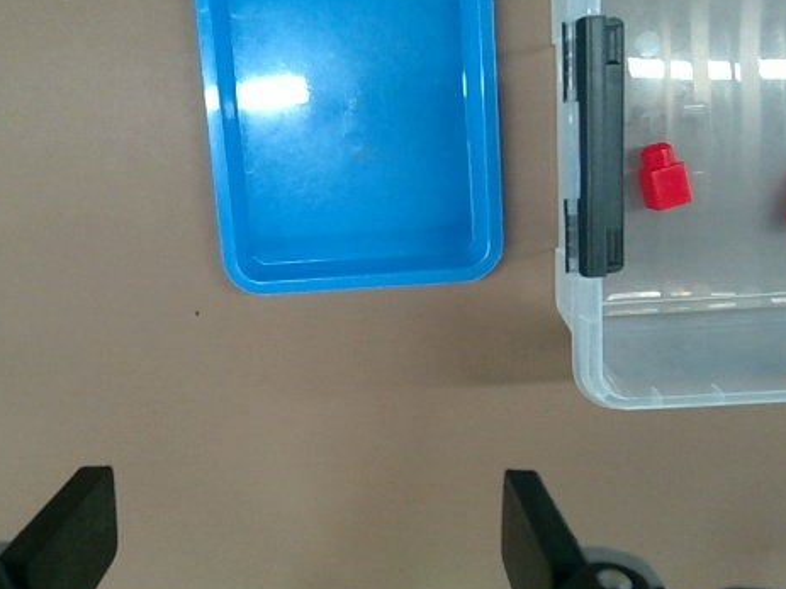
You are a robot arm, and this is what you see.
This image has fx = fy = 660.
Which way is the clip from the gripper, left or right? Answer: right
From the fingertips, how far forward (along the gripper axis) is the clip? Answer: 297 mm
